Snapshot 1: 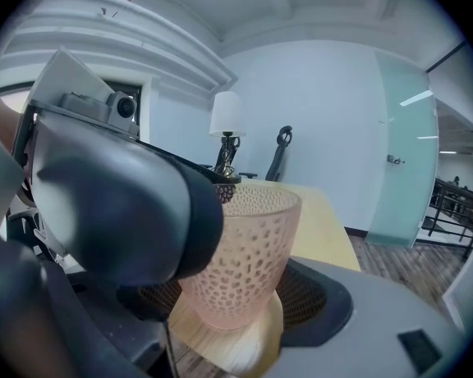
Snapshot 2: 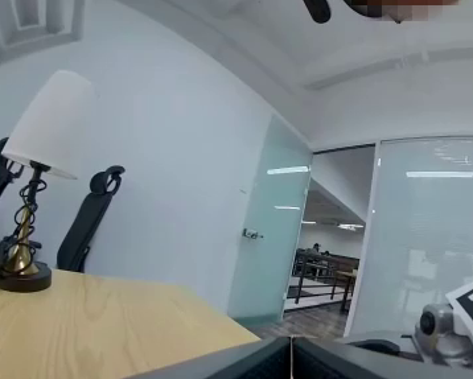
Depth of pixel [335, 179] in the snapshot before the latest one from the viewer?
1214mm

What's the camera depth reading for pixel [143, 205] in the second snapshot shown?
1463mm

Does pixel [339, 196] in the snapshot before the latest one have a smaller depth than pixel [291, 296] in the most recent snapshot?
yes

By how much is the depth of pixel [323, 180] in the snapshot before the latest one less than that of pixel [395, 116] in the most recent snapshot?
573mm

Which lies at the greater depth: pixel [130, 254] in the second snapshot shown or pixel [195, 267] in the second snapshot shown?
pixel [195, 267] in the second snapshot shown

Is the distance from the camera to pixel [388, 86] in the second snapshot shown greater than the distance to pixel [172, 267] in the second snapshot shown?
yes

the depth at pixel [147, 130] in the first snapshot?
1063mm

